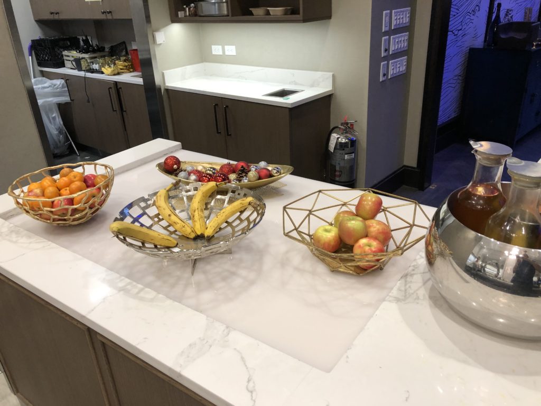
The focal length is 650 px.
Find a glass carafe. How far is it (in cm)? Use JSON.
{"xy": [482, 186], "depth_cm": 154.2}
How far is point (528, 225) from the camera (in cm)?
142.0
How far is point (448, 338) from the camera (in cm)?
150.9
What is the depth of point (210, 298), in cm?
173.1
